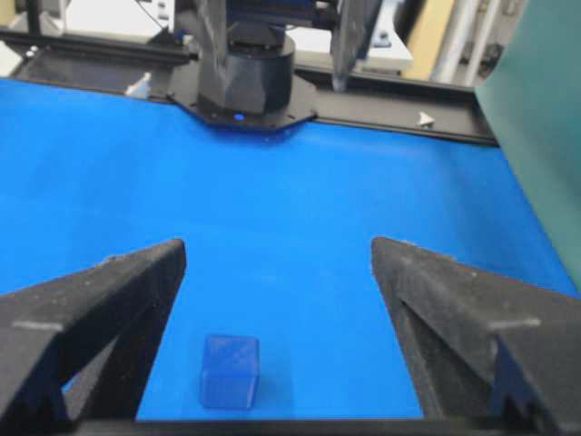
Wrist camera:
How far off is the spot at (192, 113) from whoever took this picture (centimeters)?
About 73.7 centimeters
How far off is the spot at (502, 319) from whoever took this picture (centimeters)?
About 9.0 centimeters
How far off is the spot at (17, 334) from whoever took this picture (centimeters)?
About 8.6 centimeters
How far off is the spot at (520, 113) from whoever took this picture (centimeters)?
About 80.2 centimeters
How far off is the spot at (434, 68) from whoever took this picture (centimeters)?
About 268.4 centimeters
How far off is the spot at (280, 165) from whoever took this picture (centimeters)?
About 70.2 centimeters
